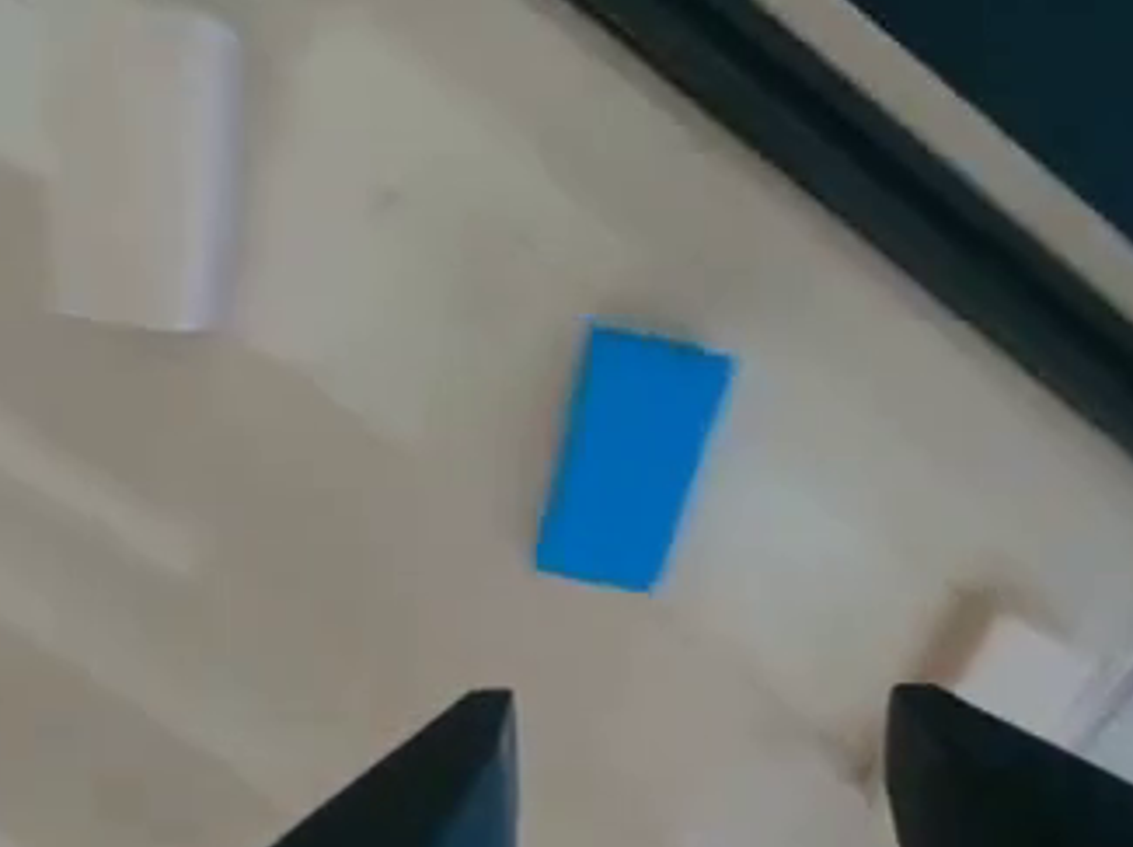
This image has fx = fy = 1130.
(1) Give me the width of the blue block, please. (in centimetres)
Solution: 3.2 cm
(2) The blue block, length end to end (centimetres)?
Solution: 6.3 cm
(3) In this picture, how far from the camera is the blue block (centimetres)?
Solution: 26.4 cm
